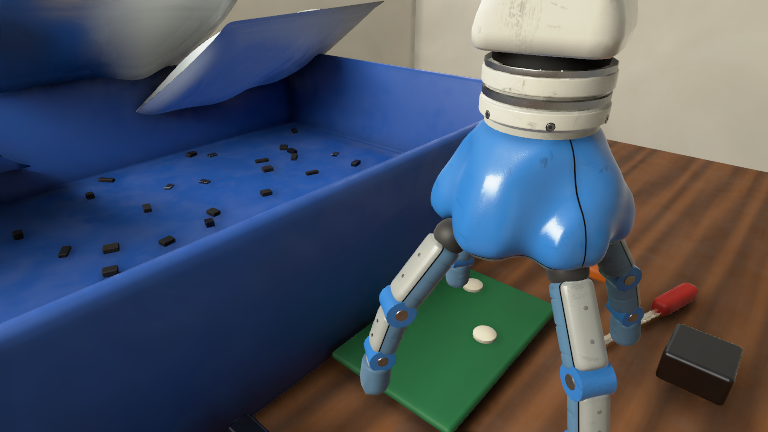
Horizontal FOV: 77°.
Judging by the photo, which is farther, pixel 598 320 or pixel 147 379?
pixel 147 379

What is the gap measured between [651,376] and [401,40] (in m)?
1.900

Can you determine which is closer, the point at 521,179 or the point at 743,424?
the point at 521,179

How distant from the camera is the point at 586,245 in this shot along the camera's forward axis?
210mm

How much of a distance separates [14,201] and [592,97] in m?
0.819

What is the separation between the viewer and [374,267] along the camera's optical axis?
45.7 centimetres

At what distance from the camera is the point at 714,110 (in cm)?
151.8

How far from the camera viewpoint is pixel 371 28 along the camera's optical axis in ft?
6.343

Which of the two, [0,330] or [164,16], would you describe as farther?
[164,16]

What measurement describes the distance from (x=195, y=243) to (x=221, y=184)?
1.602 ft

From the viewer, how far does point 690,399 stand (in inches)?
16.12

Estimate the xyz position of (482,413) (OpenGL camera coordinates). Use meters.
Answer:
(0.081, -0.163, -0.397)

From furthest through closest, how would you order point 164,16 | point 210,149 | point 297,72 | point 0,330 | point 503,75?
point 297,72, point 210,149, point 164,16, point 0,330, point 503,75

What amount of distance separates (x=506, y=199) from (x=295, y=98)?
2.945 ft

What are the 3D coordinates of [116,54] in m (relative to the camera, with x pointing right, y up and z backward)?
(-0.405, 0.244, -0.728)

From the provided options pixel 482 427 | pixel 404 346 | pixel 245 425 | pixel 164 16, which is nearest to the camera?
pixel 245 425

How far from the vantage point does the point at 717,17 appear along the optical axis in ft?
4.697

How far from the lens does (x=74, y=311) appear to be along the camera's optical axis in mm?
255

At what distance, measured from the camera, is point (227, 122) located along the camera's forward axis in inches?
37.47

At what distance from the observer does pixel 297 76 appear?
1010mm

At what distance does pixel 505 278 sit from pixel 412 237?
0.476ft

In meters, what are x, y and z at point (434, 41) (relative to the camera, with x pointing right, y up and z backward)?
(0.220, 0.761, -2.097)

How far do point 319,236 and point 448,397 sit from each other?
16.7cm
